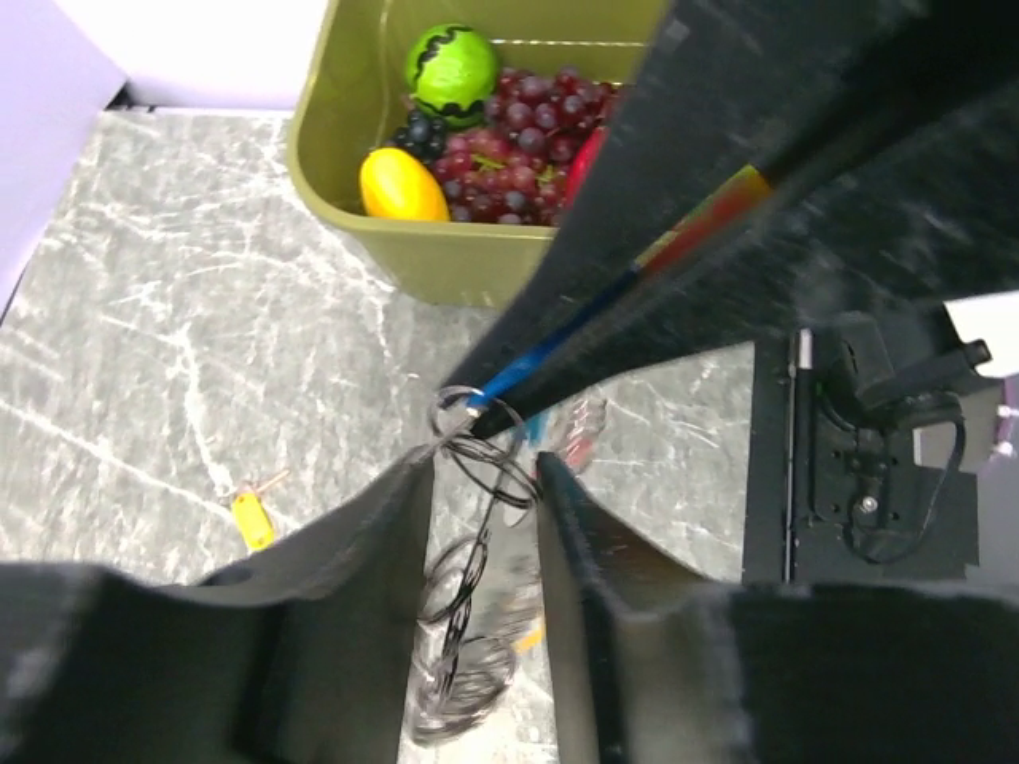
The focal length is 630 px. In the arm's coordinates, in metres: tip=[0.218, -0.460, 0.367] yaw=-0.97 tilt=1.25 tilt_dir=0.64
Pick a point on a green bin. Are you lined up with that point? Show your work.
Green bin: pixel (448, 263)
Going straight down, the gripper lands at: (482, 460)
Error right in the image: about -0.067 m
Error up in the image: about 0.199 m
Image right, in the arm's axes = (cos(yaw), sin(yaw)) = (cos(-0.97), sin(-0.97)) = (0.565, -0.825)
Image up, in the arm's axes = (-sin(yaw), cos(yaw)) = (0.825, 0.565)
Move = error right * image right + error up * image up = -0.067 * (0.565, -0.825) + 0.199 * (0.825, 0.565) = (0.126, 0.168) m
Goal = tip + move = (0.218, -0.460) + (0.126, 0.168) = (0.344, -0.292) m
Distance to move = sqrt(0.126^2 + 0.168^2) = 0.210 m
Lined up (within 0.02 m)? 0.210 >= 0.02, so no
